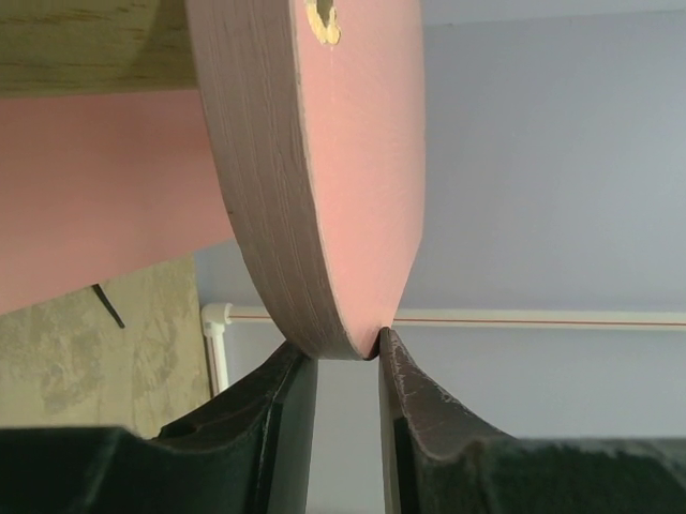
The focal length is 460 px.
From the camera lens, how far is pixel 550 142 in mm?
596

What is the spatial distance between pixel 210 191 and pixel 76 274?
12.9 centimetres

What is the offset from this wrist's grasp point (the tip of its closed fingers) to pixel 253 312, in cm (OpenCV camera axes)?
(-14.0, 6.1, 58.3)

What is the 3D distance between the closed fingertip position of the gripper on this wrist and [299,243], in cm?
7.6

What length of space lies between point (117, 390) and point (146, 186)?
368 millimetres

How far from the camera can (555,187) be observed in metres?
0.603

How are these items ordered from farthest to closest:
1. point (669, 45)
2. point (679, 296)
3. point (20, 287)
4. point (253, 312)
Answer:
point (253, 312)
point (679, 296)
point (669, 45)
point (20, 287)

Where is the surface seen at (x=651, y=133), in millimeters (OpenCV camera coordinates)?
(397, -159, 567)

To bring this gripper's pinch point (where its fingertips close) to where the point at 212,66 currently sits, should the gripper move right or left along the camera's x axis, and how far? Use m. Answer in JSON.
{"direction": "left", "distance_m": 0.020}

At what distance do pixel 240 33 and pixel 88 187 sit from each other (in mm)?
219

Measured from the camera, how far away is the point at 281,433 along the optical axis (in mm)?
70

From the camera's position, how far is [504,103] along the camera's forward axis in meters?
0.601

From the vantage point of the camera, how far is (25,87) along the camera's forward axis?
8.5 centimetres

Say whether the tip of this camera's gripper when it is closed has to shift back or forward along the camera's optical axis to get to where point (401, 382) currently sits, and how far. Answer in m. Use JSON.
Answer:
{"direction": "back", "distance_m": 0.053}

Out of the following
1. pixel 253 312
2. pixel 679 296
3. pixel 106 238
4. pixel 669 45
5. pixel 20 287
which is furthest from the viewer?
pixel 253 312

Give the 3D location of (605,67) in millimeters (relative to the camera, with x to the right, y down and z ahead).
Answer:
(335, -242, 567)

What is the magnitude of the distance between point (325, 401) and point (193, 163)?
281 mm

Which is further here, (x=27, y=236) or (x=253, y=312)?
(x=253, y=312)

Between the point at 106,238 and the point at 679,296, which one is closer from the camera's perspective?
the point at 106,238

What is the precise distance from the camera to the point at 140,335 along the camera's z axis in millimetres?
603

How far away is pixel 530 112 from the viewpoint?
0.596 meters

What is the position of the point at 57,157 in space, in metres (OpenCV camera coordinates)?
(-0.137, -0.048, 0.229)

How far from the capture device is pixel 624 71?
56.3 cm

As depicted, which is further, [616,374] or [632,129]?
[616,374]

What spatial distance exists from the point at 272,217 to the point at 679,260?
68.1 cm

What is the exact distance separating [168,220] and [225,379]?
525 millimetres

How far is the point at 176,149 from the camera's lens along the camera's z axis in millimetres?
314
